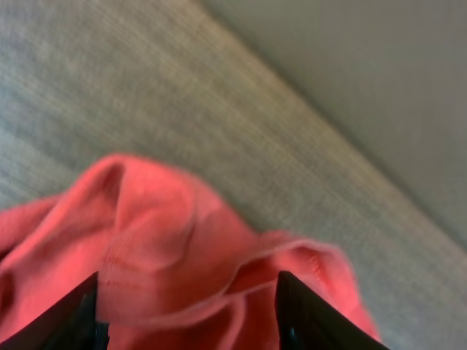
To center on the red cloth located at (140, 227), the arm must translate left.
The camera sees the red cloth at a depth of 4 in.
